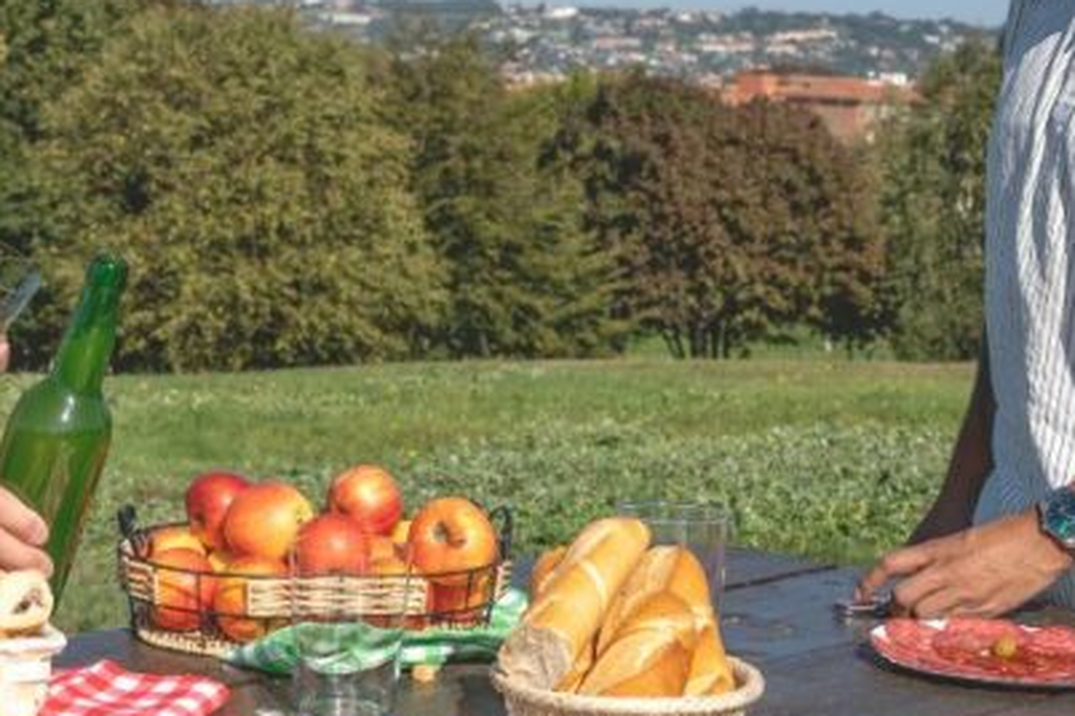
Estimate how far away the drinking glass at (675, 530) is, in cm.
380.5
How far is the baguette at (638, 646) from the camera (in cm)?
299.6
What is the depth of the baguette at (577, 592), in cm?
310.0
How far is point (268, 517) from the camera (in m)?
3.764
